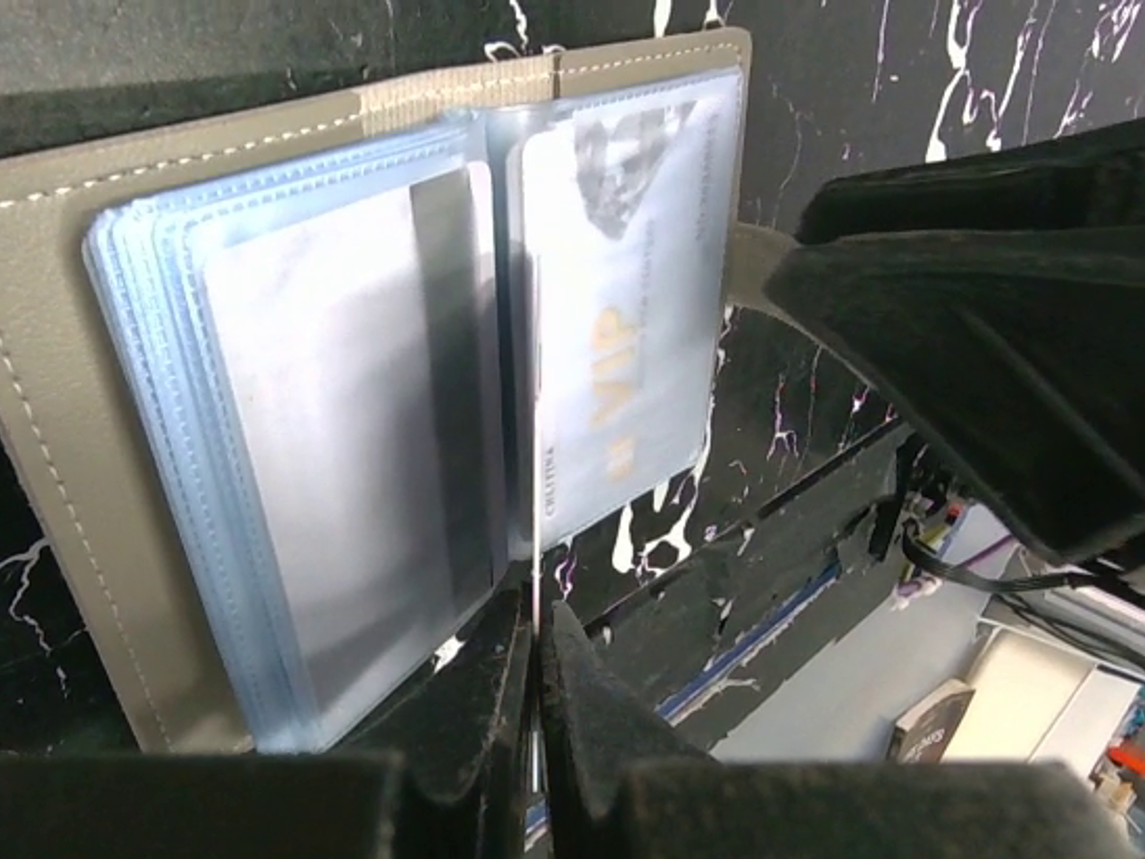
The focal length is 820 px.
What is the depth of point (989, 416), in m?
0.159
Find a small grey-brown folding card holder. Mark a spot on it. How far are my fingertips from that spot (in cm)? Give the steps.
Where the fingertips would meet: at (534, 612), depth ≈ 14.9 cm
Small grey-brown folding card holder: at (316, 356), depth ≈ 11.2 cm
Ahead = object depth - fingertip depth = 11.2 - 14.9 = -3.7 cm
Right of the fingertips ≈ -2.9 cm
Down from the fingertips ≈ -4.0 cm
Straight-line distance = sqrt(ahead^2 + right^2 + down^2) = sqrt((-3.7)^2 + (-2.9)^2 + (-4.0)^2) = 6.2 cm
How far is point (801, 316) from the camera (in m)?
0.166
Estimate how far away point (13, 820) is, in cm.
3.2
